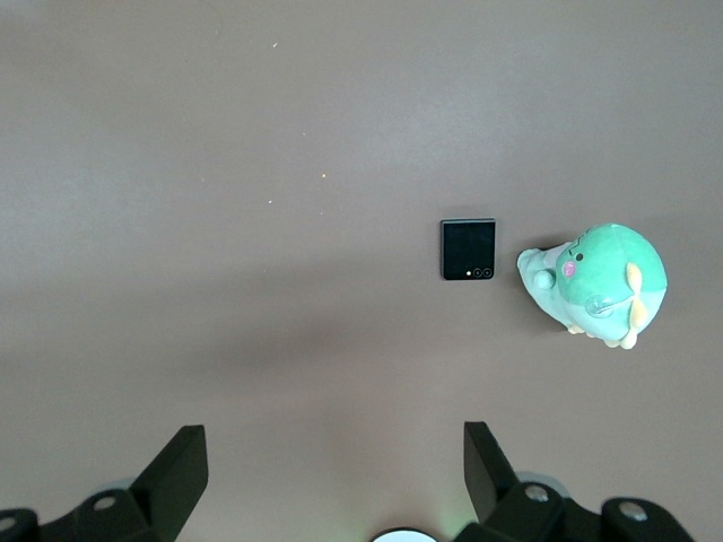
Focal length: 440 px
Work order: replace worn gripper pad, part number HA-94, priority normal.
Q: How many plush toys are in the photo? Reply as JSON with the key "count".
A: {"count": 1}
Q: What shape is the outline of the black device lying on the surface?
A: Nearly square
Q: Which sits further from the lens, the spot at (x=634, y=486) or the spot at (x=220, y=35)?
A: The spot at (x=634, y=486).
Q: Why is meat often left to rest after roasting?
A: Resting lets the juices settle back through the meat so less is lost when it is cut.
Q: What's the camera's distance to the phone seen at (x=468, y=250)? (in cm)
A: 60.1 cm.
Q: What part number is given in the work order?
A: HA-94
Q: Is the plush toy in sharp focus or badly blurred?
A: In sharp focus
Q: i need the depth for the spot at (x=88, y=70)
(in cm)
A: 58.5 cm.
